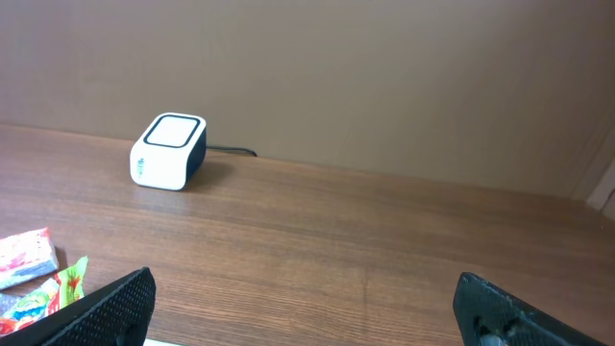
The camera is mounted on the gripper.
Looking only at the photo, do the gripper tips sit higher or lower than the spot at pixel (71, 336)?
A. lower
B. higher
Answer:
B.
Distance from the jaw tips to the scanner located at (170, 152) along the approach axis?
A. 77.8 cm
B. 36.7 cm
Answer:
B.
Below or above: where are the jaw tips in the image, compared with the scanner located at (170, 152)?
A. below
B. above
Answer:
A.
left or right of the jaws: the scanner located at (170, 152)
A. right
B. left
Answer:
B.
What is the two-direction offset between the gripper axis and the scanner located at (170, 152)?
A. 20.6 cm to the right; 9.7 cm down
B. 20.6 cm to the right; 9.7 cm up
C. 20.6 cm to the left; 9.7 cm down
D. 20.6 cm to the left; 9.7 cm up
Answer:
C.
